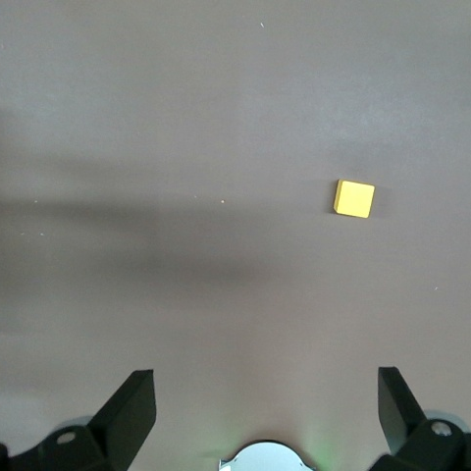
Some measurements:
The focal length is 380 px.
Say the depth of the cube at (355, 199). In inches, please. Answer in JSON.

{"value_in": 22.8}

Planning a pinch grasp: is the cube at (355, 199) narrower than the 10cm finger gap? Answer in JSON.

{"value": true}

